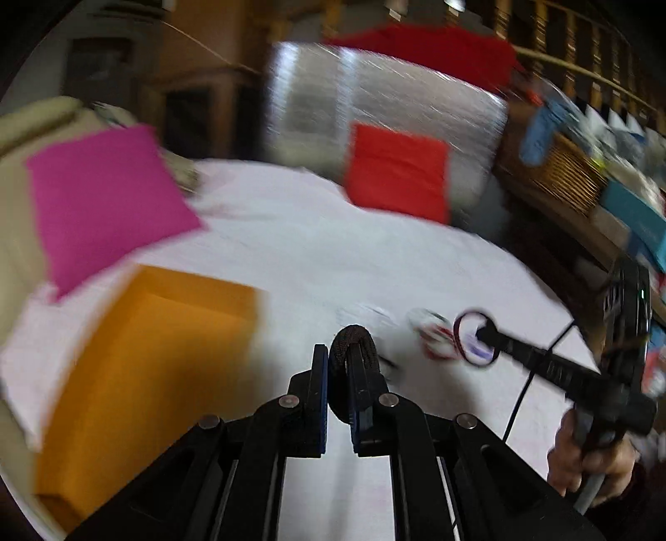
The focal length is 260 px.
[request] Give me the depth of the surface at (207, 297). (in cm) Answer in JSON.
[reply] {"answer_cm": 28.9}
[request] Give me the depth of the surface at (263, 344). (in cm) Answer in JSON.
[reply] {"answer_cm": 30.0}
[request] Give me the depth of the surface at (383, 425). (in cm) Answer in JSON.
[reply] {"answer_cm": 7.0}
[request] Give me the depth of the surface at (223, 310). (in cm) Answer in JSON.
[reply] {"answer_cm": 30.0}
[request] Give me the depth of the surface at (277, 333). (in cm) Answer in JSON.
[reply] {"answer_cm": 31.6}
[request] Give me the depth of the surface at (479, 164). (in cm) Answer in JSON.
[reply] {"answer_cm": 89.9}
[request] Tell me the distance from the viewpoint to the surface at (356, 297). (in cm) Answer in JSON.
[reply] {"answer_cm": 39.6}
